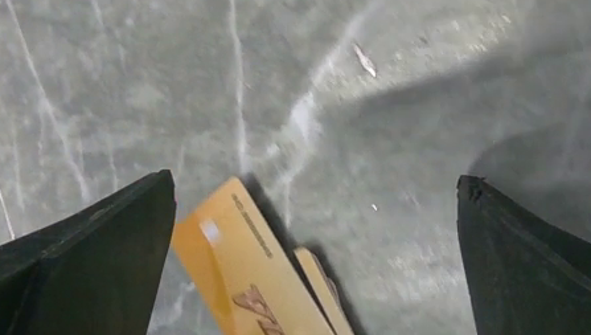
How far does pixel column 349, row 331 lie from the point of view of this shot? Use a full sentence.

The camera is separated from pixel column 349, row 331 by 19.2 cm.

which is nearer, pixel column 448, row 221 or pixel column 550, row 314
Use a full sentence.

Of pixel column 448, row 221 and pixel column 550, row 314, the shallower in depth is pixel column 550, row 314.

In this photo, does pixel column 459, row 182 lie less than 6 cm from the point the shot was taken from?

Nope.

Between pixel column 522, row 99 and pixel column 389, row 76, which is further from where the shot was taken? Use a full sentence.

Out of pixel column 389, row 76 and pixel column 522, row 99, the one further from the camera is pixel column 389, row 76.

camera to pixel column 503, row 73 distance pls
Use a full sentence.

Seen from the camera, pixel column 503, row 73 lies at a depth of 13.5 cm.

